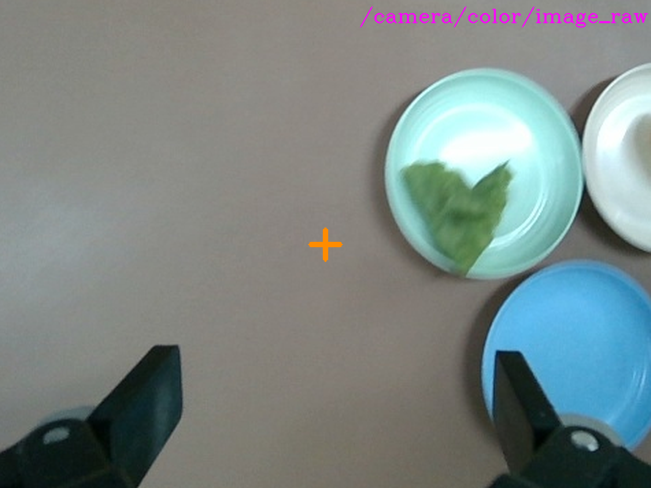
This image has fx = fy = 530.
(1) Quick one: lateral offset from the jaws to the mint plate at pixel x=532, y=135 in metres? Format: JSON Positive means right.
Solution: {"right_m": 0.175}
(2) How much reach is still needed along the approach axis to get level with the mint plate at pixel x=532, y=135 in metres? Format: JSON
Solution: {"value_m": 0.390}
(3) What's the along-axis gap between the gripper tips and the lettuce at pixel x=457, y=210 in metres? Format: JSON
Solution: {"value_m": 0.342}
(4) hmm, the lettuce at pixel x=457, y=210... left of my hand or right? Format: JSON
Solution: {"value": "right"}
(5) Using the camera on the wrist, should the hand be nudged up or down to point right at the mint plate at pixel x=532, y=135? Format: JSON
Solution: {"value": "up"}
